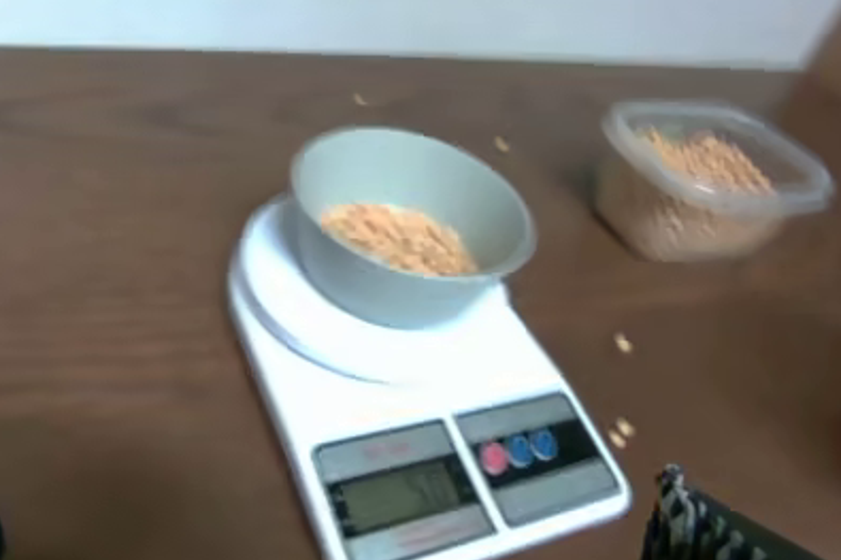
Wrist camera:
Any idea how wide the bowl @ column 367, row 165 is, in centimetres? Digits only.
11.5
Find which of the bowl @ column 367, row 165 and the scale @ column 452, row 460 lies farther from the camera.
bowl
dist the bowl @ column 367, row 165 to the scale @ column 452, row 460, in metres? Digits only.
0.162
